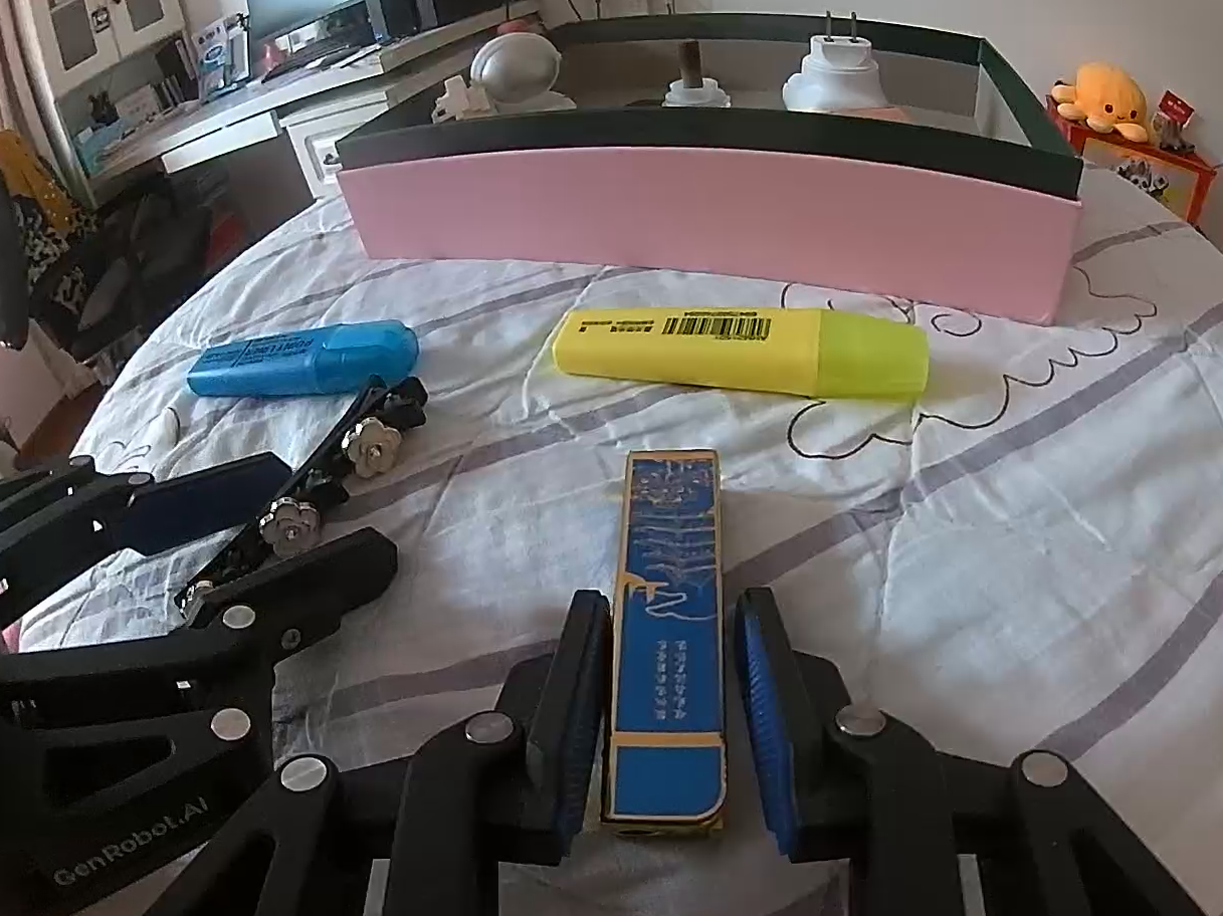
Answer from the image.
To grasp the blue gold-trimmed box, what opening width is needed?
0.7 in
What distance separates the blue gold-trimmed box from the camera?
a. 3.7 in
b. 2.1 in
a
